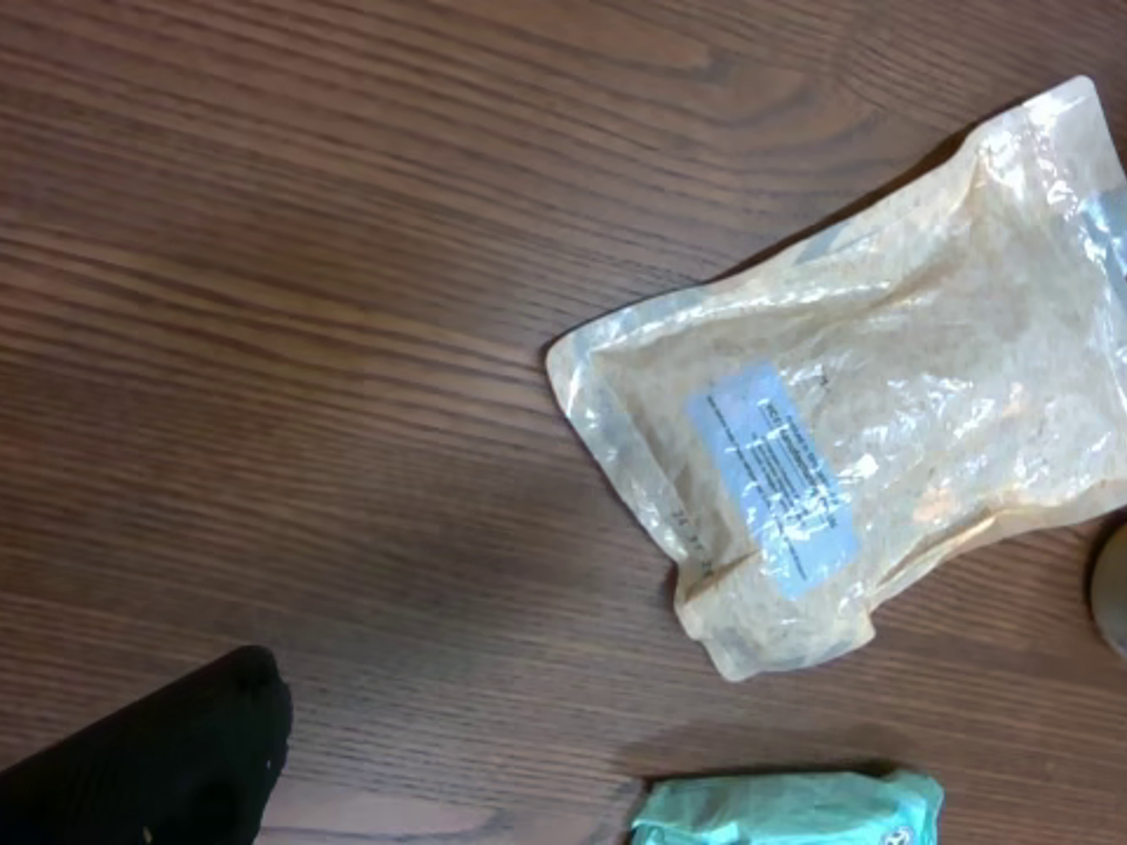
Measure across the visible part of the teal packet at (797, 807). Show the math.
Actual size ≈ 11.4 cm
Opposite edges: (642, 807), (940, 807)
Size in the image = 940 − 642 = 298 px
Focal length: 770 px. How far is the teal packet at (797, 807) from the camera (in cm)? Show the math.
Distance from the camera = focal length × actual size ÷ size in the image = 770 × 11.4 ÷ 298 = 29.5 cm
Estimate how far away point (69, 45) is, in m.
0.230
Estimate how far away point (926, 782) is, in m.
0.296
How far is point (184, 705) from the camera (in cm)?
7.5
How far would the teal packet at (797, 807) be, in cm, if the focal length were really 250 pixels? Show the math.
Distance from the camera = focal length × actual size ÷ size in the image = 250 × 11.4 ÷ 298 = 9.6 cm
